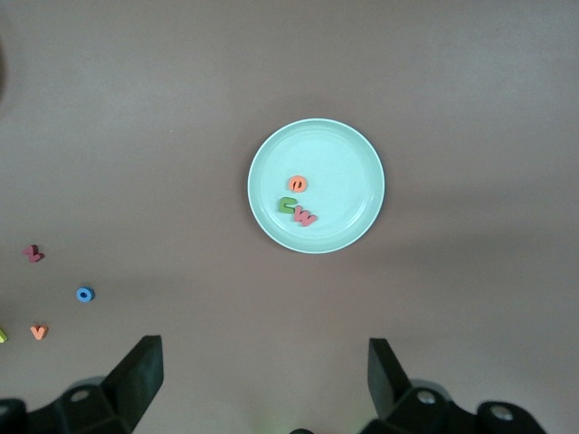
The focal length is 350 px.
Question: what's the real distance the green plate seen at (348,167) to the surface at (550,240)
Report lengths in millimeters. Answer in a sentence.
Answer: The distance separating the green plate seen at (348,167) and the surface at (550,240) is roughly 343 millimeters.

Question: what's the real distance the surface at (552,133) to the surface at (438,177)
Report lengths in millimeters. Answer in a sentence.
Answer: The distance separating the surface at (552,133) and the surface at (438,177) is roughly 174 millimeters.

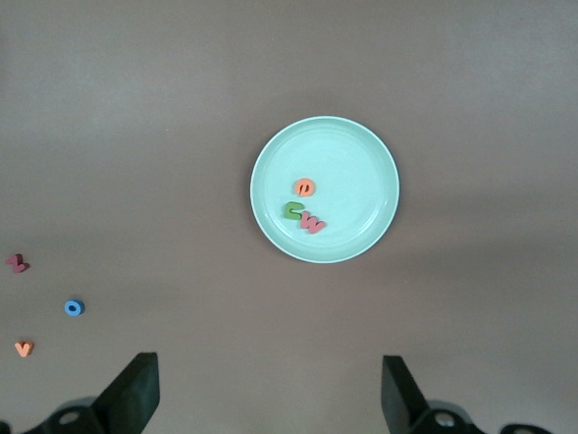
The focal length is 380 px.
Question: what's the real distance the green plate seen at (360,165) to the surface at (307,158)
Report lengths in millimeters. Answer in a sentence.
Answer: The distance separating the green plate seen at (360,165) and the surface at (307,158) is roughly 73 millimeters.

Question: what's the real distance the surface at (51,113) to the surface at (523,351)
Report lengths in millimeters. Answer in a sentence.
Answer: The distance separating the surface at (51,113) and the surface at (523,351) is roughly 775 millimeters.

